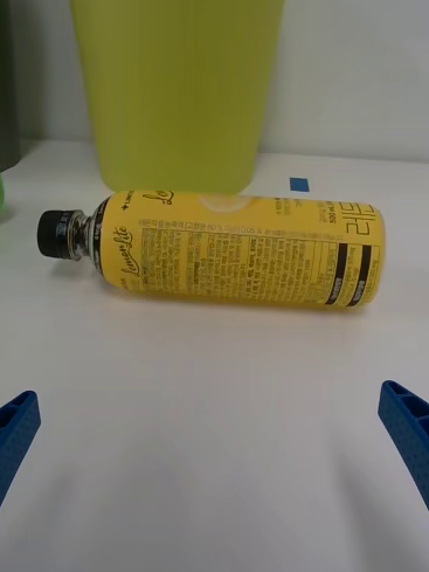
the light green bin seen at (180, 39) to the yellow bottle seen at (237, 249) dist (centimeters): 18.7
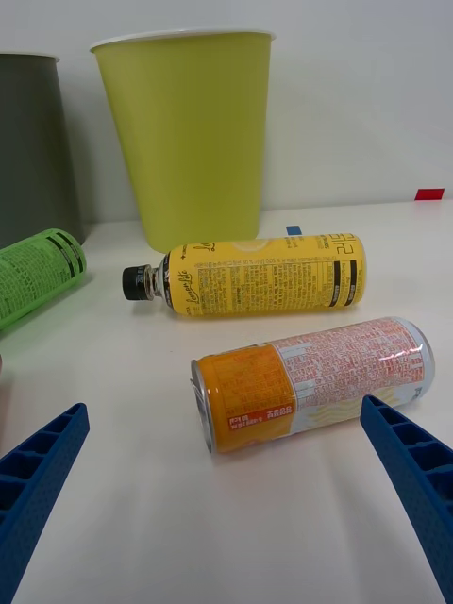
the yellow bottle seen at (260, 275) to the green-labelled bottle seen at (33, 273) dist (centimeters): 21.3
